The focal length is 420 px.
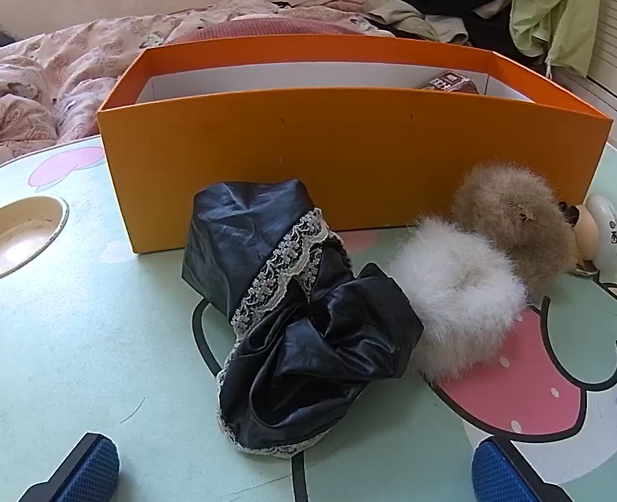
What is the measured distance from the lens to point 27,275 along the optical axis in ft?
0.544

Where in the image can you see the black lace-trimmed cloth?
[297, 324]

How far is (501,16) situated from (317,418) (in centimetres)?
127.7

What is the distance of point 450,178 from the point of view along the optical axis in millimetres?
179

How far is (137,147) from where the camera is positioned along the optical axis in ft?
0.473

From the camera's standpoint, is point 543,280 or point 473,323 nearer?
point 473,323

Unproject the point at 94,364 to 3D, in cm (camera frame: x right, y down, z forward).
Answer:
(-7.5, 3.7, 13.0)

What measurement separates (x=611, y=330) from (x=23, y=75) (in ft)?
2.211

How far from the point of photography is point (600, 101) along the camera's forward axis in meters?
0.855

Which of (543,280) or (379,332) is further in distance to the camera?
(543,280)

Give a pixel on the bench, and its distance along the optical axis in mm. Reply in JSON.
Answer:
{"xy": [23, 379], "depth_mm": 122}

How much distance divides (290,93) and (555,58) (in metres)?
1.045

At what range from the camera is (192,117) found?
141mm

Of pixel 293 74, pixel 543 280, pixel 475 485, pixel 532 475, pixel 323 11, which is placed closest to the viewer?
pixel 532 475

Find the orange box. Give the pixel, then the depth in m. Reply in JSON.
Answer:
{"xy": [352, 160], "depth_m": 0.165}

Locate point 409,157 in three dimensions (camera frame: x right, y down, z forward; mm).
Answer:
(41, -39, 168)

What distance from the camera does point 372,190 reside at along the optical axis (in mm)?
176

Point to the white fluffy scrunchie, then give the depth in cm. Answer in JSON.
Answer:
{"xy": [461, 299], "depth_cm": 12.2}

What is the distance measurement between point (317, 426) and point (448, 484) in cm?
4.3

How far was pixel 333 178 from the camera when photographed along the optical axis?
169 mm

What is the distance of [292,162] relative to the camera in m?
0.161
